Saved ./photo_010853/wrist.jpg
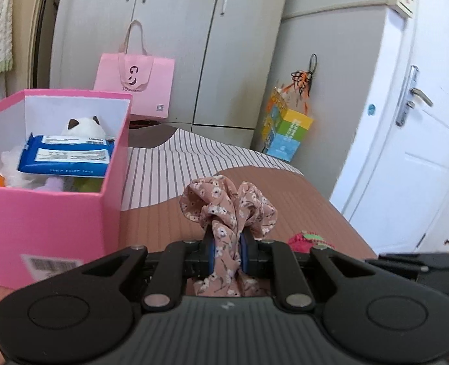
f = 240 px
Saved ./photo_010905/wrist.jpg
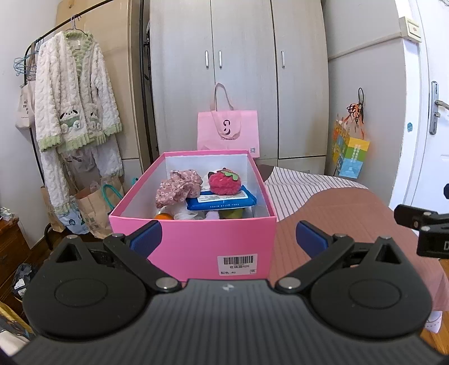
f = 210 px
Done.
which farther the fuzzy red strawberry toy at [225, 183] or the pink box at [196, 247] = The fuzzy red strawberry toy.
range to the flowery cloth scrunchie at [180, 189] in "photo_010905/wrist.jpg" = 326 mm.
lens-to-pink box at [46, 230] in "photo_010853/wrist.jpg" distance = 115 mm.
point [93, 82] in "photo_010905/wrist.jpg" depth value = 920 mm.
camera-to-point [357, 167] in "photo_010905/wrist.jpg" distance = 829 mm.
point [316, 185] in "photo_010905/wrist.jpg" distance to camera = 541 mm.
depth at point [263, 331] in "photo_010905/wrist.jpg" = 40 mm.
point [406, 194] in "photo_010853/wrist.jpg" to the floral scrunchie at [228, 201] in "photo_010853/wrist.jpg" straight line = 1050 mm.
